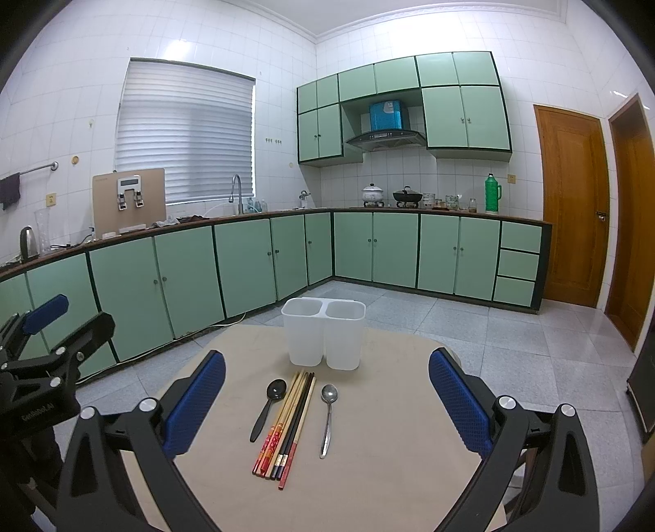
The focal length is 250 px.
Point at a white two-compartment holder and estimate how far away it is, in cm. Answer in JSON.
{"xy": [319, 325], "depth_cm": 44.2}
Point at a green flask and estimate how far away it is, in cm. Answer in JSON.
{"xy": [492, 189], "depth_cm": 167.4}
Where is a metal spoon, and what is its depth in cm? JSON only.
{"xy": [328, 394], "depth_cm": 39.7}
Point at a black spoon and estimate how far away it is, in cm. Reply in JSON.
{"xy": [276, 390], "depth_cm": 40.0}
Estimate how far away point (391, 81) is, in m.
1.878
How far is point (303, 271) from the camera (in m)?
2.367
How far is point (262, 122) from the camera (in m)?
2.294
